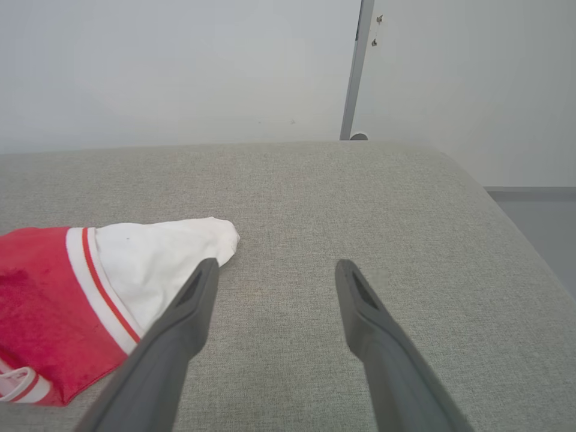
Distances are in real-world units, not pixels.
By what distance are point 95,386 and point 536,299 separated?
0.352 meters

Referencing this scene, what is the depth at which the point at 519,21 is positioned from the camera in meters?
0.550

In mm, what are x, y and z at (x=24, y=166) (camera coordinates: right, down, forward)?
(-344, -65, 363)

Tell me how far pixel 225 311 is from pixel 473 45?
666 millimetres

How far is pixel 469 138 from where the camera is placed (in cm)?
71.6

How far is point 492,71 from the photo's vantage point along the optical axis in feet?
2.008

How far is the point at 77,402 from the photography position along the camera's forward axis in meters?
0.178

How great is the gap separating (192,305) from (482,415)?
0.698 feet

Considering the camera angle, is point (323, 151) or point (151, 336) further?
point (323, 151)

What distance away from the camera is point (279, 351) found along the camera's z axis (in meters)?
0.210

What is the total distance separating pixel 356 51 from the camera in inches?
20.68

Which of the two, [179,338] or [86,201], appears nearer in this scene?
[179,338]

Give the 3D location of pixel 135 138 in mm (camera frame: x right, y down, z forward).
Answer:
(-303, -153, 574)

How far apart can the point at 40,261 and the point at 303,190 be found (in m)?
0.246

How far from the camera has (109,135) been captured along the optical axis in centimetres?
56.4

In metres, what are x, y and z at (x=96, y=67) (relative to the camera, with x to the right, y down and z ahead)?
(-0.324, -0.253, 0.480)

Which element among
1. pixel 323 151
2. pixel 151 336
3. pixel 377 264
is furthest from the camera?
pixel 323 151

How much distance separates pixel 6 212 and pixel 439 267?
436mm

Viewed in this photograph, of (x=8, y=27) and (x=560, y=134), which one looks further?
(x=560, y=134)

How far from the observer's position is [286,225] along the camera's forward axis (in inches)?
11.61

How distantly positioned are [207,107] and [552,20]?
0.669m

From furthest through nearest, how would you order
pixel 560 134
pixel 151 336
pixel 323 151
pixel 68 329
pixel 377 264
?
pixel 560 134 > pixel 323 151 > pixel 377 264 > pixel 68 329 > pixel 151 336

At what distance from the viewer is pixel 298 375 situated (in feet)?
0.655
